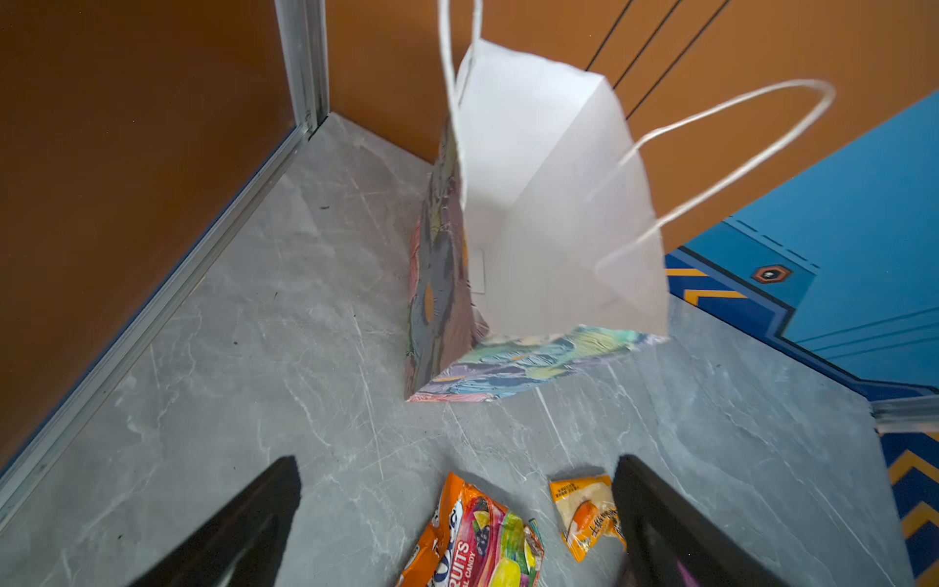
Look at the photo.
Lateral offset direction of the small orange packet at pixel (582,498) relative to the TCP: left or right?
right
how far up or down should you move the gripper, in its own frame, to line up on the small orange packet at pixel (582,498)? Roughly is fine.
29 cm down
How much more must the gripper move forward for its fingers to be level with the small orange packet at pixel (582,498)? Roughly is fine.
18 cm
